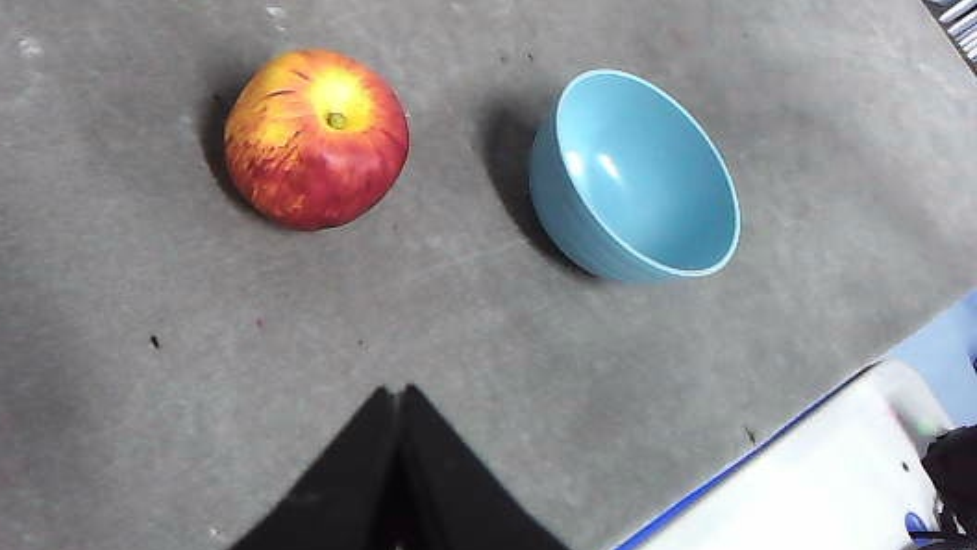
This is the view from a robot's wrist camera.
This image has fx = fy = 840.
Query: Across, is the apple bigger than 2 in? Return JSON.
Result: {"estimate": true}
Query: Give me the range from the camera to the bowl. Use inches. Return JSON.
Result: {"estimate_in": 19.2}
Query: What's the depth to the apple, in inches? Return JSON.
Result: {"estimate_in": 12.8}
